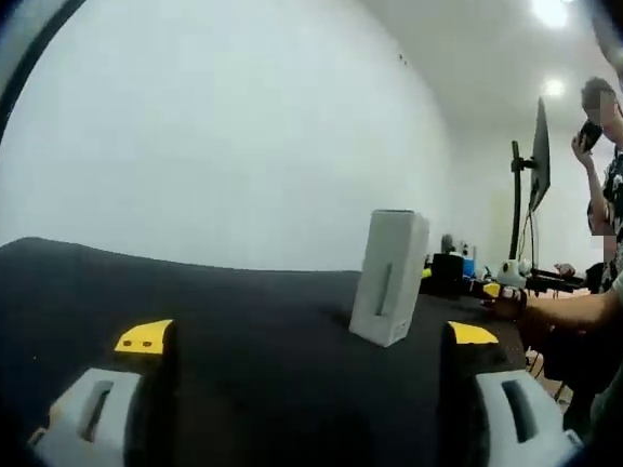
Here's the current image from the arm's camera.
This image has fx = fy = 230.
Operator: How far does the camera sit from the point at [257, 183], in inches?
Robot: About 25.7 inches
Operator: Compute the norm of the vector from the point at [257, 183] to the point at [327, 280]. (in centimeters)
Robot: About 35.7 centimeters
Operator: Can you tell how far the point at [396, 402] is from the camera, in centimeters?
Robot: About 14.6 centimeters
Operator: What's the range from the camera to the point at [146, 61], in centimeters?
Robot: About 35.3 centimeters
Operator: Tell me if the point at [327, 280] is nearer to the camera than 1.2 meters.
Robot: Yes
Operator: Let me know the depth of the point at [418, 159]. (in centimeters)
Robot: About 142.7 centimeters
